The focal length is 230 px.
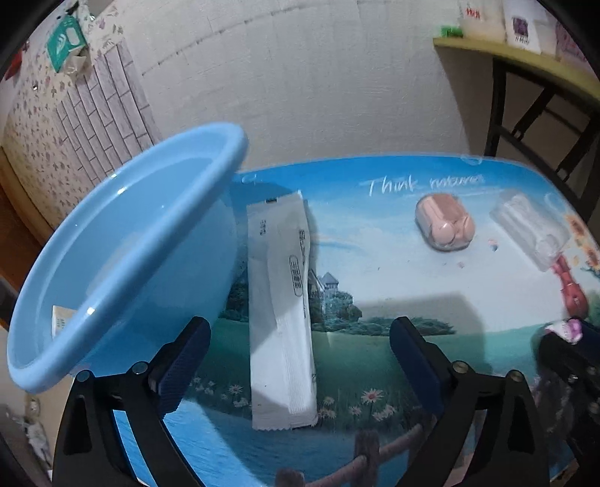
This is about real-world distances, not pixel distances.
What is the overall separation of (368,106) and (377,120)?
5.4 cm

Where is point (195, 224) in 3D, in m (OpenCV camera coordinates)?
(-0.034, -0.009, 0.069)

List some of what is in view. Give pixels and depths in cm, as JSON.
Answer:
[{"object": "long white sachet", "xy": [281, 307], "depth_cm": 13.2}, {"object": "blue basin", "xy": [123, 244], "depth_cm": 21.4}]

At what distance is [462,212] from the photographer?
135 mm

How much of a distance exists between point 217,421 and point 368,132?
2.456ft

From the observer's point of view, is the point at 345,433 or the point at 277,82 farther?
the point at 277,82

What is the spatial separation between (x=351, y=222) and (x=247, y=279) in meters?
0.096

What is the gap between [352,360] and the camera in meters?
0.114

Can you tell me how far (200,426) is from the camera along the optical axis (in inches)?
3.91

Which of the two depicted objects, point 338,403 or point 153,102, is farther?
point 153,102

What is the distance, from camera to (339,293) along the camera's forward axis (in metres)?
0.146

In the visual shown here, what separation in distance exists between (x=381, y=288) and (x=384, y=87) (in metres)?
0.641

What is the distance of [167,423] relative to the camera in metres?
0.100

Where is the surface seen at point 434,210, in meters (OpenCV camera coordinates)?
(0.096, -0.030, 0.141)

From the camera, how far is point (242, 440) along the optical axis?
9.2 cm

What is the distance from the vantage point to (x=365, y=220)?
18.7 centimetres

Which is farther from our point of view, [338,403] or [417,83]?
[417,83]

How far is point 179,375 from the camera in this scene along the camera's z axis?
0.072 metres
